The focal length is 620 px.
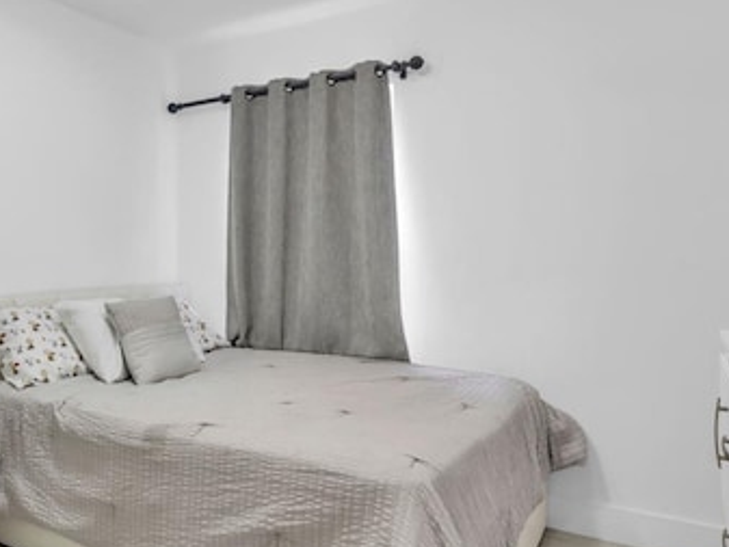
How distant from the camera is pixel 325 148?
132 inches

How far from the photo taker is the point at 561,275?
9.87 feet

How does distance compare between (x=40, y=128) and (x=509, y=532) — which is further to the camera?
(x=40, y=128)

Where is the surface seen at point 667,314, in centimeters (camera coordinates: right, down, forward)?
(121, 17, 284)

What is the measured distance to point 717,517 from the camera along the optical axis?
2779 millimetres

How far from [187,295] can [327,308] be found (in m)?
1.01

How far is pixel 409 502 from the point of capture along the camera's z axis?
1.59 meters

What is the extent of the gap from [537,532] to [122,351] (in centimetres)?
191

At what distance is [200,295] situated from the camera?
152 inches

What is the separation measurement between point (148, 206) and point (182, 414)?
1962 mm

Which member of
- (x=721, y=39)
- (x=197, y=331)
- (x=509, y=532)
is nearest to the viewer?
(x=509, y=532)

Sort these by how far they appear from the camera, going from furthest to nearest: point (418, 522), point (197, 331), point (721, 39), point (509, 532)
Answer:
point (197, 331) > point (721, 39) > point (509, 532) > point (418, 522)

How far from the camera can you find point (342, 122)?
11.0 feet

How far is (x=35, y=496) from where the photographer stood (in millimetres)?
2164

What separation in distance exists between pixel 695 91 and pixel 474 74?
2.95 feet

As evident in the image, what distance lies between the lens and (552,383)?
9.89 ft

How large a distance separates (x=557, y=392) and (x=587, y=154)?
3.48ft

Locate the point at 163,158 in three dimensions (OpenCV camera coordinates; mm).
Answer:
(-1290, -730, 3802)

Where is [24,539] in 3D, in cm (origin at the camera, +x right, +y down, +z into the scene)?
(-135, 106, 227)

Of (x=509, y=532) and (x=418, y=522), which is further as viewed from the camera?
(x=509, y=532)

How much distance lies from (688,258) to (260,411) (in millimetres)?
1854

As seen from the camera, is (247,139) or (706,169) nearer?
(706,169)

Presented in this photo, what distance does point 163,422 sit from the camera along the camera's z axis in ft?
6.57
